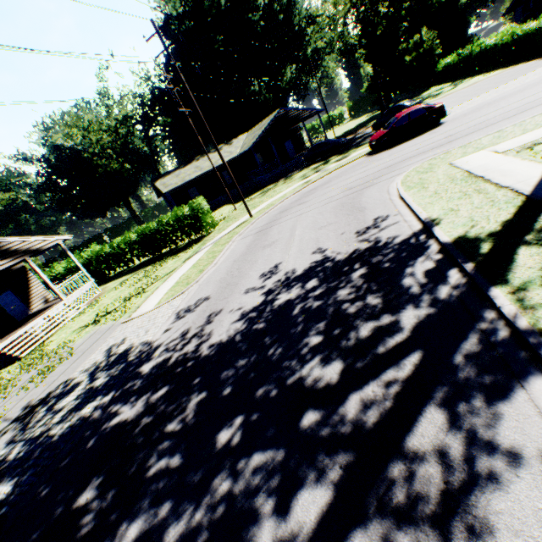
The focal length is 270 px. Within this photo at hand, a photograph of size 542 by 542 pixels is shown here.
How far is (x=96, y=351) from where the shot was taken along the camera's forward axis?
1068 cm

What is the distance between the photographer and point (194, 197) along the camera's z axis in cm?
4325

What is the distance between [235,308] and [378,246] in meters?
4.64

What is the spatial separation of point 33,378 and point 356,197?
15777 millimetres

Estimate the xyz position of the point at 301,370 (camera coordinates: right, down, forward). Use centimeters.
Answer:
(56, 186, 507)

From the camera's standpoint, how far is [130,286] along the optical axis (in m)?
18.0

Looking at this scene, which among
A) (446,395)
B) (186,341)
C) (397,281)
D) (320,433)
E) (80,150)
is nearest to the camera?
(446,395)

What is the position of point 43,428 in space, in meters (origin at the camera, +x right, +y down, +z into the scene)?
(-6.11, 4.25, 7.29)

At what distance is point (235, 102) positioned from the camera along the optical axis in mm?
42562

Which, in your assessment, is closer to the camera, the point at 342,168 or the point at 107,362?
the point at 107,362

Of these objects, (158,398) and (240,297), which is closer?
(158,398)

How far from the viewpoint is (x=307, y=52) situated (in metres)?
53.2

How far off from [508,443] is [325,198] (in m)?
13.3

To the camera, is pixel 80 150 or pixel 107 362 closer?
pixel 107 362

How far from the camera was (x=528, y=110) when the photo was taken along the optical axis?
40.3 ft

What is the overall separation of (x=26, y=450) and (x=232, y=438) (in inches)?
241

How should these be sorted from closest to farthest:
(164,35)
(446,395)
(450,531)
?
(450,531), (446,395), (164,35)

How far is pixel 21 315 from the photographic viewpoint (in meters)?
20.2

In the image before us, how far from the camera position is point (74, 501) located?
15.7ft

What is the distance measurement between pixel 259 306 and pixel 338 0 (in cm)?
3909

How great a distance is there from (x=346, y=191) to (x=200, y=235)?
1353cm

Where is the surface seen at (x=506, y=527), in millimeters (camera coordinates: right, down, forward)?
(2109, 2299, 2432)

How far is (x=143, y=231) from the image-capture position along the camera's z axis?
2212cm
